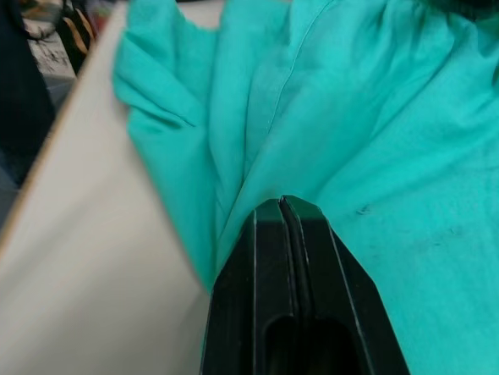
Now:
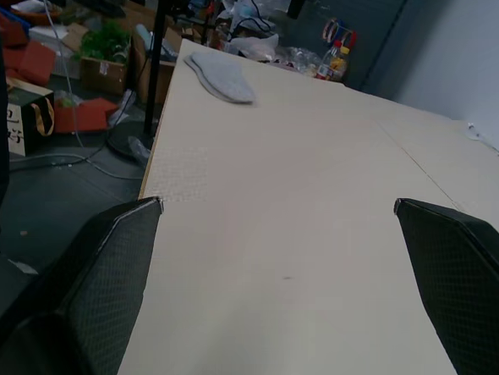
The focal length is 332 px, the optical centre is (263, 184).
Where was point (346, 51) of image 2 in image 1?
out of view
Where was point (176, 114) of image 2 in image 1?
out of view
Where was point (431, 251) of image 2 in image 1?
on the gripper
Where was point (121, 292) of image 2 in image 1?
on the gripper
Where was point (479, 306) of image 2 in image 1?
on the gripper
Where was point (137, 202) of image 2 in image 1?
on the gripper
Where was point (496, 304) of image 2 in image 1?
on the gripper
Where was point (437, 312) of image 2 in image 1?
on the gripper
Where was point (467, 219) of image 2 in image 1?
on the gripper
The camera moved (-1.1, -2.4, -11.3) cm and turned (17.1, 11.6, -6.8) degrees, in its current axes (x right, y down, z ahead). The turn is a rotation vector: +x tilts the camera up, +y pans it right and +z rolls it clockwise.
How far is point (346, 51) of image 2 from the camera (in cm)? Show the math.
In image 1: out of view, so can't triangulate
Estimated depth: about 111.6 cm
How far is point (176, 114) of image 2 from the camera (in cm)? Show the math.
In image 1: out of view, so can't triangulate
Estimated depth: about 40.7 cm
